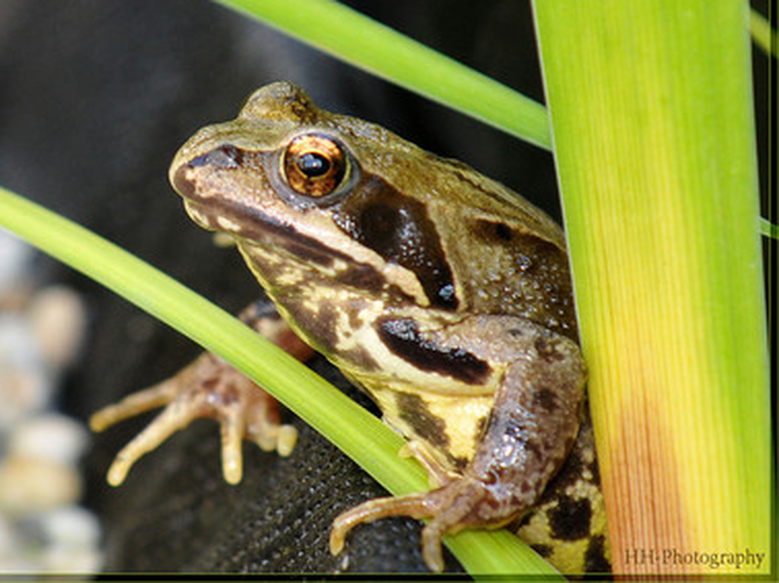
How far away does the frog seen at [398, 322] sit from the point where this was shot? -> 0.13 metres
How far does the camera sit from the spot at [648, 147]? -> 0.11 metres
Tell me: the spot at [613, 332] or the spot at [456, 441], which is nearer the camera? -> the spot at [613, 332]
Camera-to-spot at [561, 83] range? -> 0.11 metres
